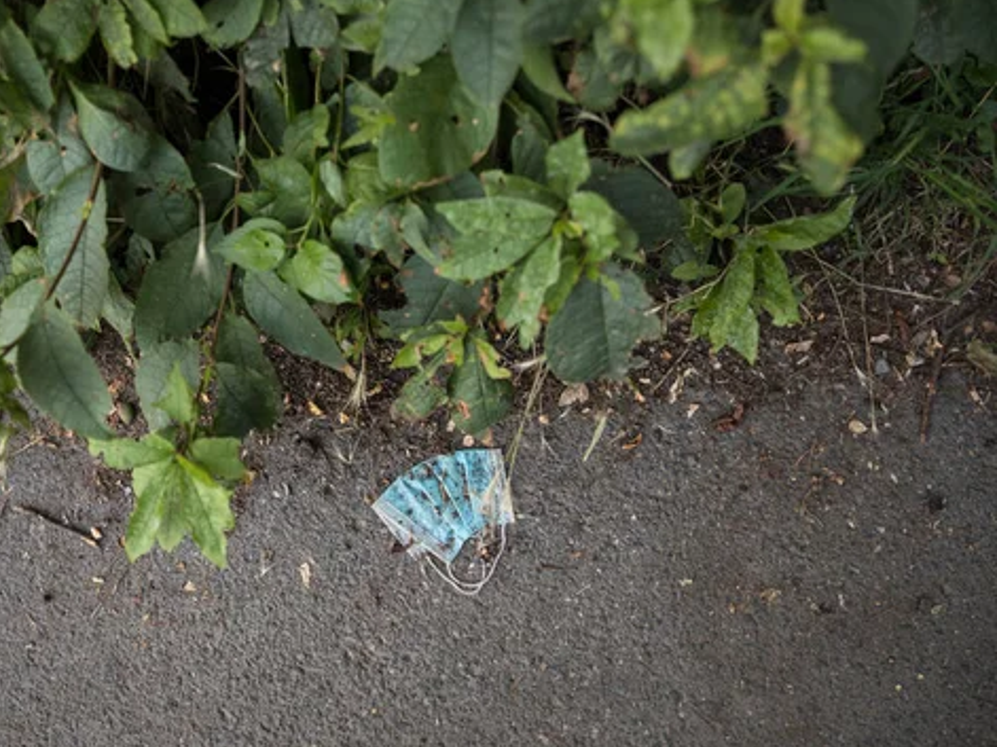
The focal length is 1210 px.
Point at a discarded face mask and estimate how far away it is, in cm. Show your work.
Location: (451, 508)
Endpoints: (392, 532), (509, 485)
Size in the image = √((509 - 392)² + (532 - 485)²) = 126 px
Real size ≈ 14.1 cm
Distance from the camera = focal length × real size / size in the image = 1210 × 14.1 / 126 = 135.4 cm
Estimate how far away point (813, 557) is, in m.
1.317
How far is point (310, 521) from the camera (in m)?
1.385
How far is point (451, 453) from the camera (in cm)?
136.4
